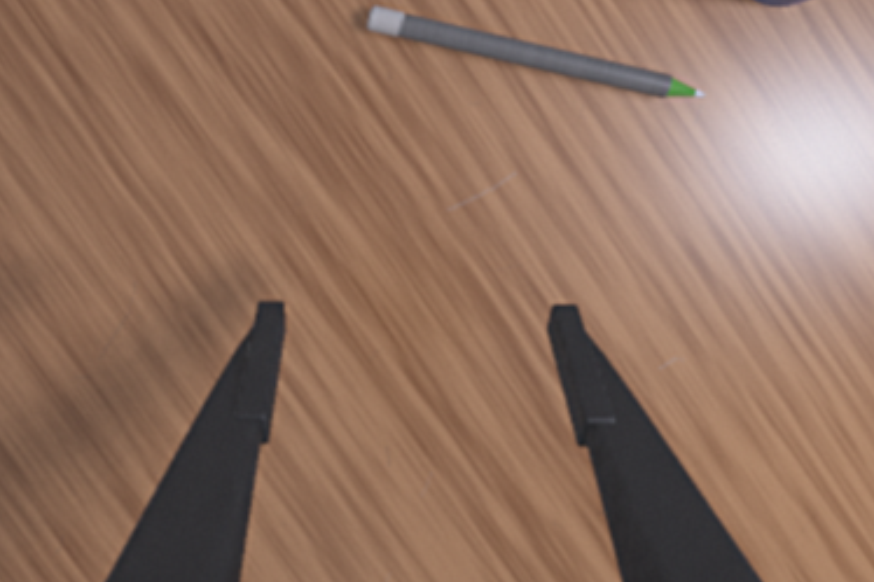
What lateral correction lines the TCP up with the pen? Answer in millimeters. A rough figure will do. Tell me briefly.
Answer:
For the pen: 39 mm to the right.
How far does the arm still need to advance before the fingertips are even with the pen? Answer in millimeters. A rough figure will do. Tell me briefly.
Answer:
The pen: 101 mm.
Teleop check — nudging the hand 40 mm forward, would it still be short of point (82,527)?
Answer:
No
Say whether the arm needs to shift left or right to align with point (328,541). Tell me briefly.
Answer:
Left, as far as I can tell.
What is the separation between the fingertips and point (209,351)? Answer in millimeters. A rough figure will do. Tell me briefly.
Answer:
Estimated at 116 mm.
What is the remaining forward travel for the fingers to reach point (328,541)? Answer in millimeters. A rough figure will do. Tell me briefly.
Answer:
Approximately 24 mm.
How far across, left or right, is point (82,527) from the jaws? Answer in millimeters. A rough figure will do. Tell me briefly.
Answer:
I'd say 112 mm to the left.
